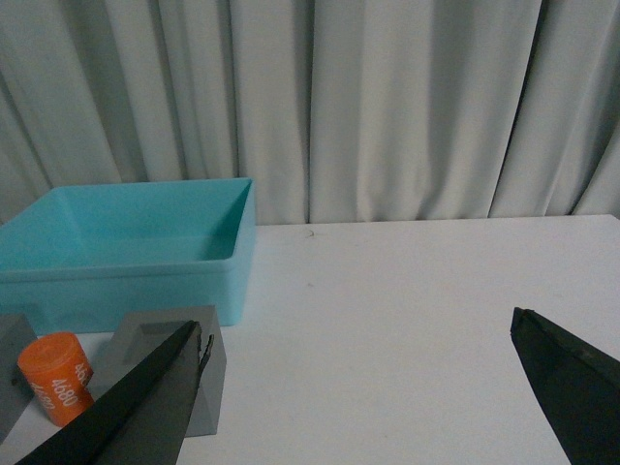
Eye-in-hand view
1. Depth-wise, how much farther is pixel x=477, y=276 than the orange cylinder at x=55, y=376?
0.224 meters.
2. Which is farther away in this picture, pixel x=294, y=105 or the square-recess cube at x=205, y=395?
Pixel x=294, y=105.
3. What's the depth of pixel x=367, y=405 in this frame?
0.378 meters.
4. depth from camera for pixel x=124, y=436
0.066 meters.
